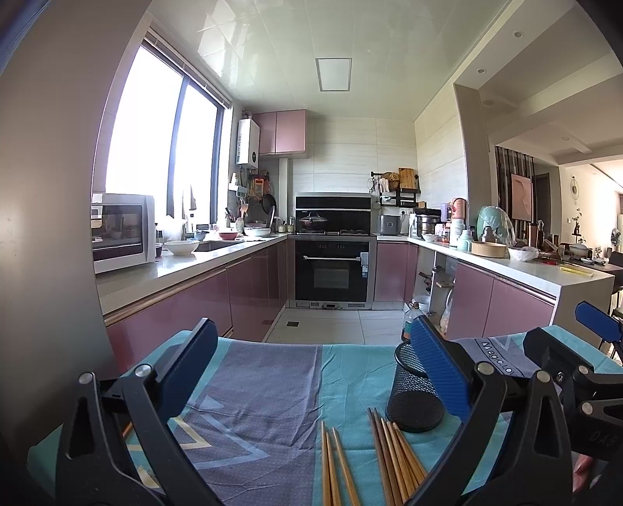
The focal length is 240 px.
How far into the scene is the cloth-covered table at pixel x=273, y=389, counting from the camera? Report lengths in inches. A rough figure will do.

12 in

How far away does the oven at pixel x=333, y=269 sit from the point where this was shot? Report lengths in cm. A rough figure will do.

242 cm

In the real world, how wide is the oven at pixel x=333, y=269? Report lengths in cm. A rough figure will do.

81 cm

